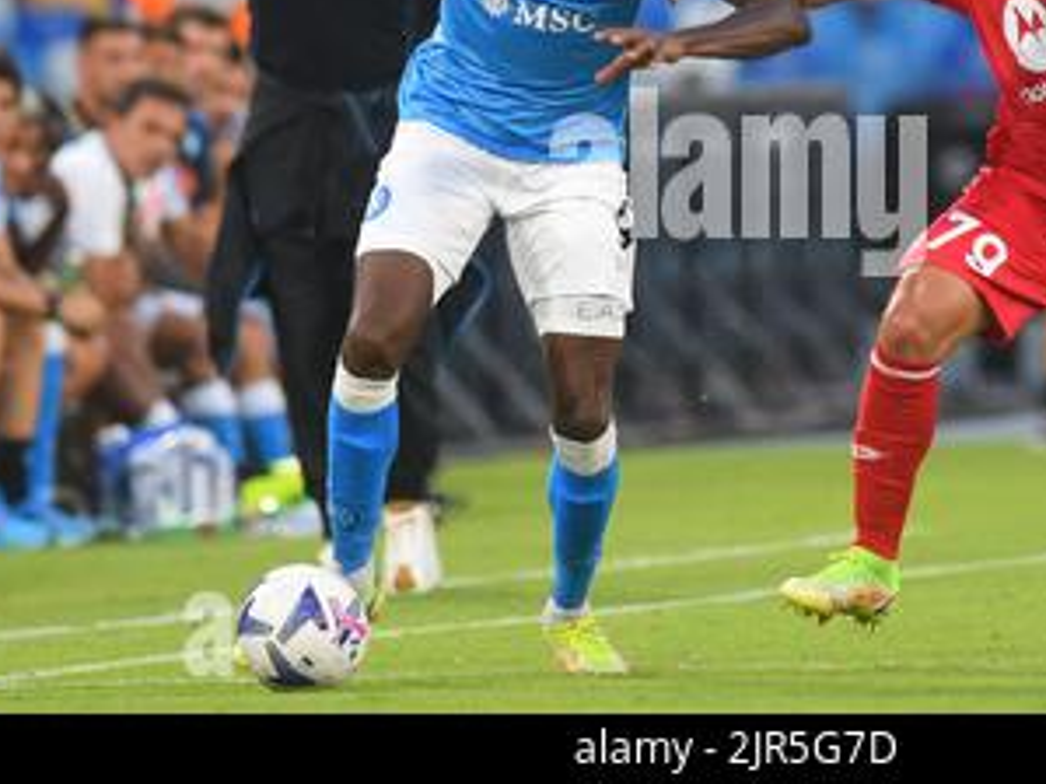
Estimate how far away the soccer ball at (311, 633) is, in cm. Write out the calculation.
Opposite edges: (235, 626), (370, 626)
Physical span ≈ 31.7 cm
Span in the image = 370 - 235 = 135 px
Focal length ≈ 4040 px
Depth = focal length * physical span / span in the image = 4040 * 31.7 / 135 = 948.7 cm
